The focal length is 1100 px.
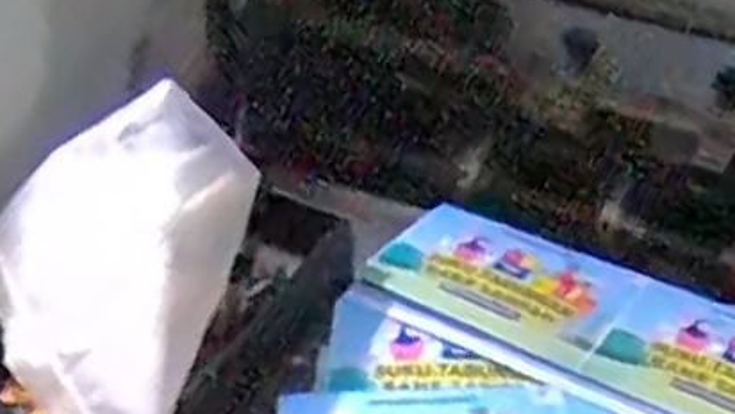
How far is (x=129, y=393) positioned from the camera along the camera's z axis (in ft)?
1.716

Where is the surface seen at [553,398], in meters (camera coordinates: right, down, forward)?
(0.102, 0.105, 0.595)

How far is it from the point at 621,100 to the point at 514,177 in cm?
10.5

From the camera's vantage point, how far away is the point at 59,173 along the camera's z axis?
2.006 ft

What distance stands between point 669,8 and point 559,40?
85mm

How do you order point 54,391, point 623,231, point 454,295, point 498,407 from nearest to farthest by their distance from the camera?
1. point 54,391
2. point 498,407
3. point 454,295
4. point 623,231

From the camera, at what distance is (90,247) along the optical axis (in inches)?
22.72

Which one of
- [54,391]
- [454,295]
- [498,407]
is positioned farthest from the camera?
[454,295]

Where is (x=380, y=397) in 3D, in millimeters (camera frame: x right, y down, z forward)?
(7, 105, 607)

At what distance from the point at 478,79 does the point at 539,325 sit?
0.616 ft

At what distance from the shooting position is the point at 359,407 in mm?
601

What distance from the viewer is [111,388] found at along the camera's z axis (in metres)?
0.528

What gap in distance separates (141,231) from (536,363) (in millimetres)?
225

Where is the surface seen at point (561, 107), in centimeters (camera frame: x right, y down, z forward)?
(12.7, -6.5, 72.0)

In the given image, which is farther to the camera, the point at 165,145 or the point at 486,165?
the point at 486,165

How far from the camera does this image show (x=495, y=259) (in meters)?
0.689

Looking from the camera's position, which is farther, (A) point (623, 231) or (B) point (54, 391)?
(A) point (623, 231)

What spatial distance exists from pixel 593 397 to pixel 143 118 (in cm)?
29.0

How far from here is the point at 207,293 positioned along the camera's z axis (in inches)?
22.78

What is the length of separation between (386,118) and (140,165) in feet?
0.781

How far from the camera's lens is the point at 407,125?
0.787m

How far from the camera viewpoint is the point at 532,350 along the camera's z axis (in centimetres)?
62.5

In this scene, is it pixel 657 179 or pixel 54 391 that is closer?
pixel 54 391
